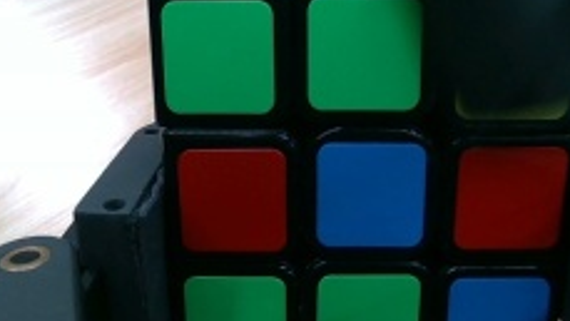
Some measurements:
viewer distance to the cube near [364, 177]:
8 centimeters
